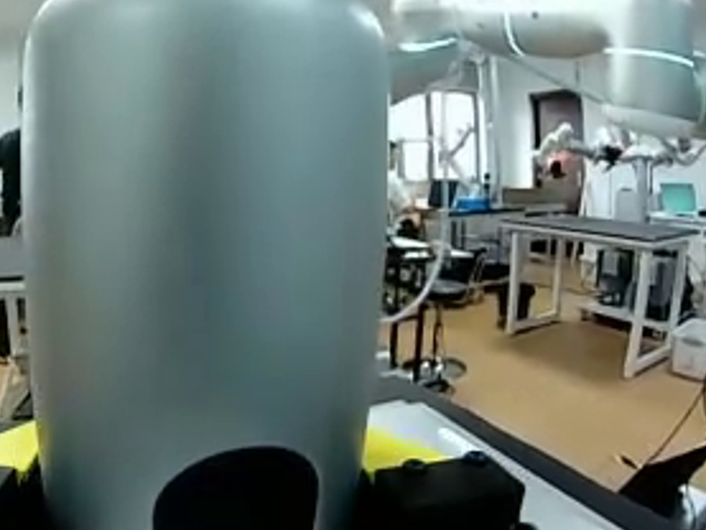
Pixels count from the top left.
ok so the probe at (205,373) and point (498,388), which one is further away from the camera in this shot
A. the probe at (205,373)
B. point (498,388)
B.
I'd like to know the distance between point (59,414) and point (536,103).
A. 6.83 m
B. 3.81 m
A.
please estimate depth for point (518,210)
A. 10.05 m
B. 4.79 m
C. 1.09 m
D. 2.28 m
B.
